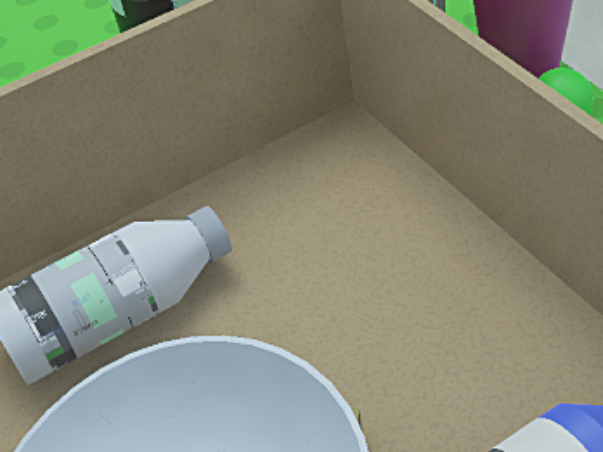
### Depth-wise, point 364,108 or point 127,319: which comes first? Tell me briefly.
Point 127,319, it seems.

### Depth-wise, the bottle seen at 103,290 or point 252,94: which comes first? Tell me briefly.
The bottle seen at 103,290, it seems.

### Depth-wise, the cup seen at 525,2 or point 103,25: which comes first? Tell me briefly.
The cup seen at 525,2, it seems.

### Depth-wise, point 160,213 or point 291,340: which comes first? Tell me briefly.
Point 291,340, it seems.

